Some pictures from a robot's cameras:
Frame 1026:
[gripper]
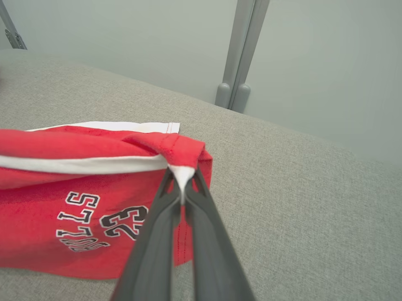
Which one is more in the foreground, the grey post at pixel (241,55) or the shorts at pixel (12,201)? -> The shorts.
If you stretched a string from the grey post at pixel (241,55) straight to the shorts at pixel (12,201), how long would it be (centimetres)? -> 58.1 centimetres.
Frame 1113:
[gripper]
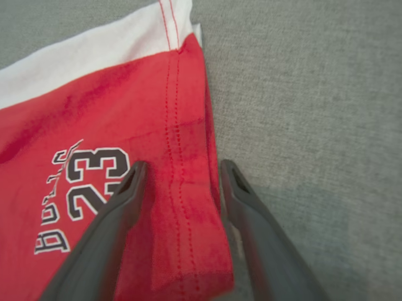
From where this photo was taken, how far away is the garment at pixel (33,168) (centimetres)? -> 12.1 centimetres.
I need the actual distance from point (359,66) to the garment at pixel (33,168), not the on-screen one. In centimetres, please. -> 18.9 centimetres.
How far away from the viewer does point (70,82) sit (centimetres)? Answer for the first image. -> 36.4 centimetres.
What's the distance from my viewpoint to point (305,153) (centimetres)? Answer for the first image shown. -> 31.2 centimetres.
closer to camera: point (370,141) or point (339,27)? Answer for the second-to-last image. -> Point (339,27).
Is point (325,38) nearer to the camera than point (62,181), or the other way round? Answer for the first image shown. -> Point (62,181).
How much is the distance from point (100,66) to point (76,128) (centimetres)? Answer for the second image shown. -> 4.3 centimetres.
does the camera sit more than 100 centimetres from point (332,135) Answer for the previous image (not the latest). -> Nope.
